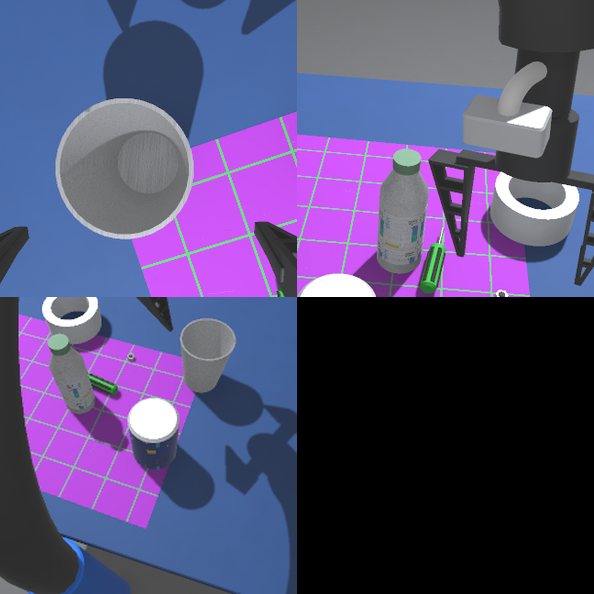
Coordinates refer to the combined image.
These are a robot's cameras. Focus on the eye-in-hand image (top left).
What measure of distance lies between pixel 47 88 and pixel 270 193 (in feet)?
0.752

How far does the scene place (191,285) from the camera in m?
0.321

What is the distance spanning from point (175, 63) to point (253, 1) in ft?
0.287

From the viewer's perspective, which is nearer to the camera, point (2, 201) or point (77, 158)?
point (77, 158)

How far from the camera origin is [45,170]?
13.51 inches

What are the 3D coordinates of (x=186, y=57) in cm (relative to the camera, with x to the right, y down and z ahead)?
(3.5, -8.3, 32.3)

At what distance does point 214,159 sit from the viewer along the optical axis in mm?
319

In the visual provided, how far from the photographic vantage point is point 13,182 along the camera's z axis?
0.348 meters

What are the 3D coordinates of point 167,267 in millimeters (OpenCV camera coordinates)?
(17, 110, 325)

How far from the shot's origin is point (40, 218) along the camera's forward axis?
0.344 m

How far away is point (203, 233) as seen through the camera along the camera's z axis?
1.049ft

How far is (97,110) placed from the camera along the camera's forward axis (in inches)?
9.01

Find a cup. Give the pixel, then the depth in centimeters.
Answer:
(123, 169), 32.7 centimeters

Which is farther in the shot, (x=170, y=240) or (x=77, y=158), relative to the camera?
(x=170, y=240)

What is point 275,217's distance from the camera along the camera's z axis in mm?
310

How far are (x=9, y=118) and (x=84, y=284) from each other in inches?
6.94

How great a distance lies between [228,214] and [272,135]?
81 millimetres
